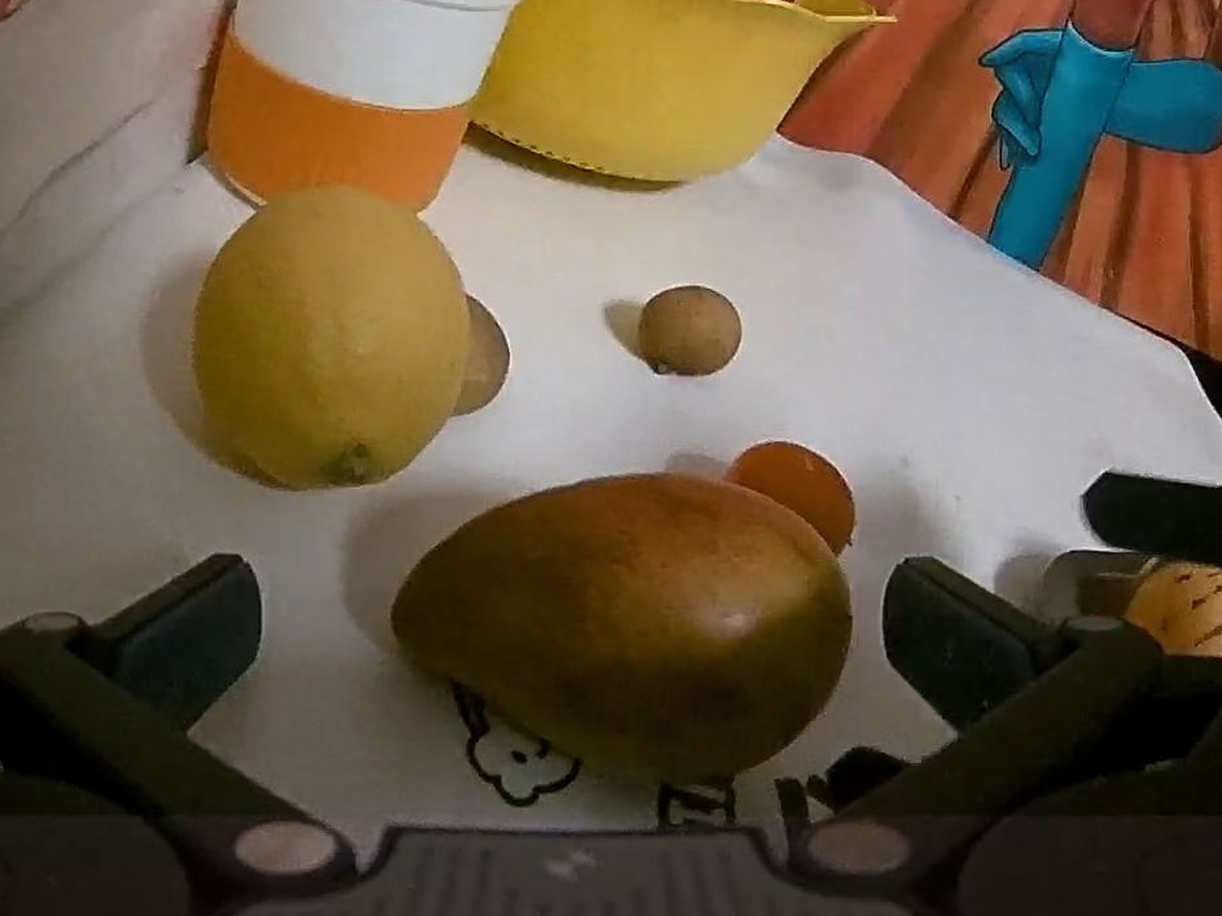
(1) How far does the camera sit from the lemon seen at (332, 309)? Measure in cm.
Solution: Around 17.0 cm.
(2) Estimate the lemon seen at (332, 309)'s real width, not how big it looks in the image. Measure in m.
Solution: Around 0.052 m.
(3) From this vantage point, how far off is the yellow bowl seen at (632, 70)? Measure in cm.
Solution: Around 32.6 cm.
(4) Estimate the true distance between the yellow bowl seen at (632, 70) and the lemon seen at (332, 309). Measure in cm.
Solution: Around 18.9 cm.
